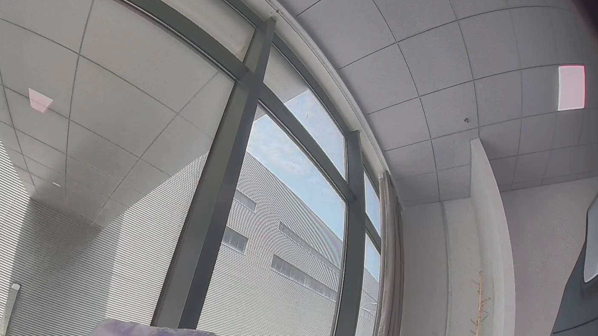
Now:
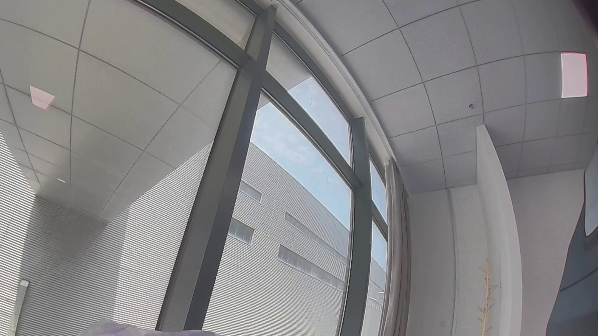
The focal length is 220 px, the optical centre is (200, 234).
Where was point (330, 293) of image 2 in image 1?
[323, 303]
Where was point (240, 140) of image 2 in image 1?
[236, 150]
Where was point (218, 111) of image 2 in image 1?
[215, 121]
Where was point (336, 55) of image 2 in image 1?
[334, 68]
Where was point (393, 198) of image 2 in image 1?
[386, 211]
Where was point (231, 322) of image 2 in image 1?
[223, 332]
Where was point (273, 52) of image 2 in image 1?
[271, 64]
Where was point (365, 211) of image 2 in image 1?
[359, 224]
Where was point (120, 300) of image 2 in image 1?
[111, 307]
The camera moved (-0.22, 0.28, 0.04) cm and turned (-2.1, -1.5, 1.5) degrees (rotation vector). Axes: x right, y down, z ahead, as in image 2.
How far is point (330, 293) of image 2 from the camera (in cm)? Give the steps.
Match in image 1: (323, 303)
Lens distortion: too large to triangulate
Estimated depth: about 136.0 cm
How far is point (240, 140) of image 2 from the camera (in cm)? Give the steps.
Match in image 1: (236, 150)
Lens distortion: small
Without the rotation = (236, 150) rotated by (2.1, 1.5, -1.5) degrees = (240, 139)
Shift in y = 139 - 140 = -1 px, too small to triangulate
Estimated depth: about 80.0 cm
